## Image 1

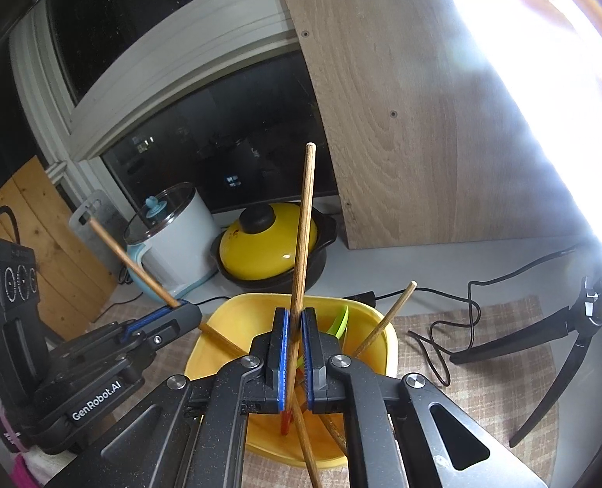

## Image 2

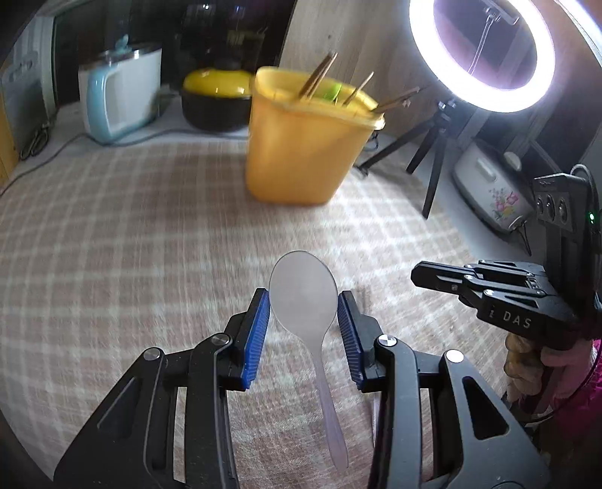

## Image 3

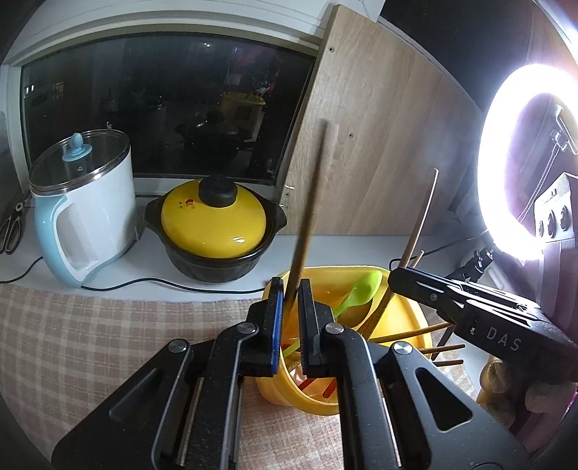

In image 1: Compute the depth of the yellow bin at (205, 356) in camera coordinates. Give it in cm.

16.6 cm.

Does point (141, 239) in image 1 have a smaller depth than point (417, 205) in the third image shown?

Yes.

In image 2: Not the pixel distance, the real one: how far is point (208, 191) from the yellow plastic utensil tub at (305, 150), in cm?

13.2 cm.

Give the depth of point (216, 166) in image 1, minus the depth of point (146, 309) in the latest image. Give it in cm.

24.7 cm.

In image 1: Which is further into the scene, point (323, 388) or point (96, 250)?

Point (96, 250).

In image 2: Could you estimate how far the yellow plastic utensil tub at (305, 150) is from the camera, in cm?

22.3 cm.

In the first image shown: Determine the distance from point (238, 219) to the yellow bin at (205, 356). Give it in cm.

24.0 cm.

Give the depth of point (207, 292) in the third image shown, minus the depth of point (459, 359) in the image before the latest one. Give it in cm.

22.1 cm.

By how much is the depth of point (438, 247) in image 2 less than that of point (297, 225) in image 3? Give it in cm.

7.7 cm.

